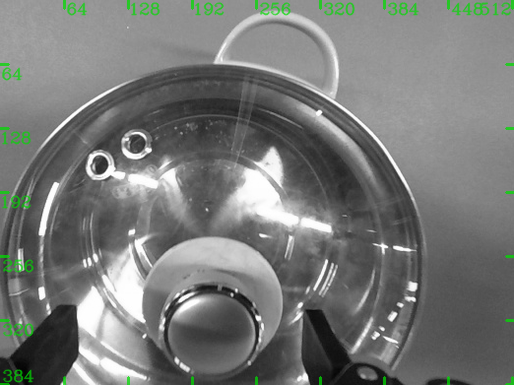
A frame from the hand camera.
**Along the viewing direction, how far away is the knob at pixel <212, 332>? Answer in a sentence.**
From the look of it, the knob at pixel <212, 332> is 6.4 inches from the camera.

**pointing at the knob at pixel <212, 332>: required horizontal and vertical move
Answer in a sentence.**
To line the gripper up with the knob at pixel <212, 332>, it should move 0.4 inches to the right and 0.0 inches down.

